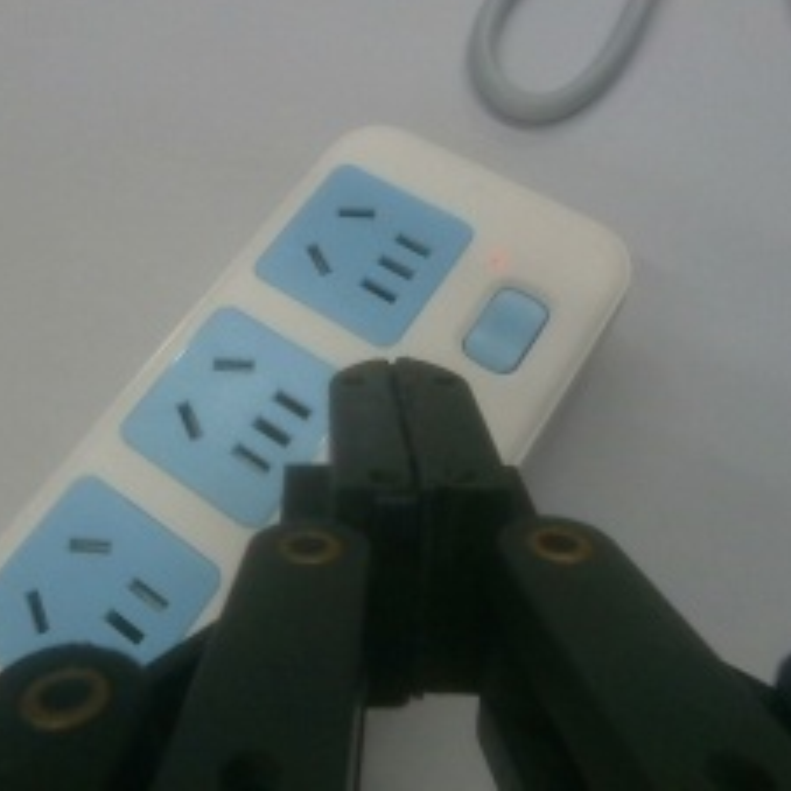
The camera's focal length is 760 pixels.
Grasp planning: width of the small blue switch (metres)? Return JSON.

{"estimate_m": 0.011}

